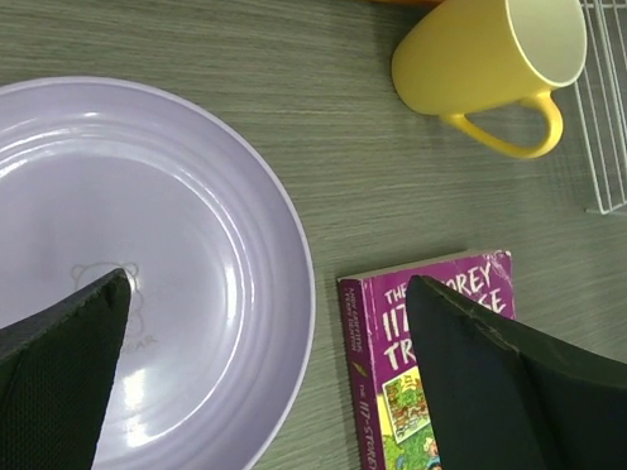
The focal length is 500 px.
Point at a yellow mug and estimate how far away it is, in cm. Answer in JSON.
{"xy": [502, 42], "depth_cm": 27.1}
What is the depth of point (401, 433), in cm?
30.1
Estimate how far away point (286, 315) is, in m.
0.256
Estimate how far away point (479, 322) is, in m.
0.102
